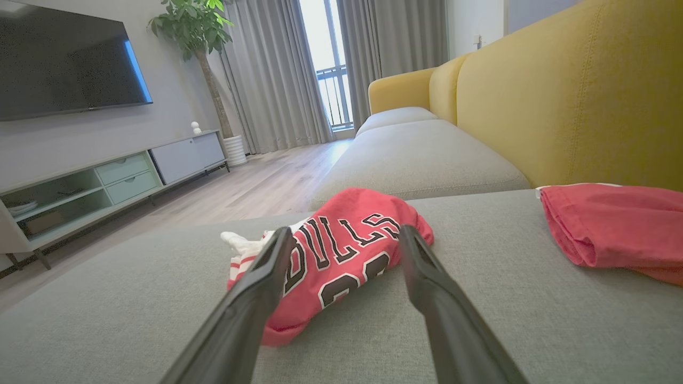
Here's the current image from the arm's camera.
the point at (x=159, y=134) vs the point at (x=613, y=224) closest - The point at (x=613, y=224).
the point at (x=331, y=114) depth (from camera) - 12.6 feet.
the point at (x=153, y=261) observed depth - 1.4 feet.
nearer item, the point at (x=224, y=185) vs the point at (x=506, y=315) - The point at (x=506, y=315).
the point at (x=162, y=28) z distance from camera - 8.7 feet.
